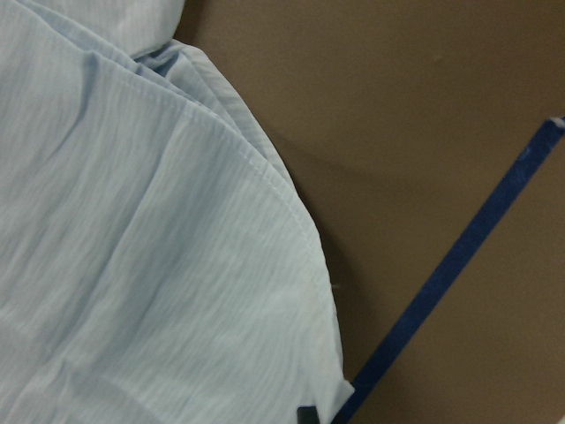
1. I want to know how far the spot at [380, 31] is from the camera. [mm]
188
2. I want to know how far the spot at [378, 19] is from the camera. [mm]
188
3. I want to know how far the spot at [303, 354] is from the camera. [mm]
176
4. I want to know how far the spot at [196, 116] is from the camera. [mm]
198
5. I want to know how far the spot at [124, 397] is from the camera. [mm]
214
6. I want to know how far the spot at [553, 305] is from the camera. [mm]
178
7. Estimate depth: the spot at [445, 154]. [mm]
185
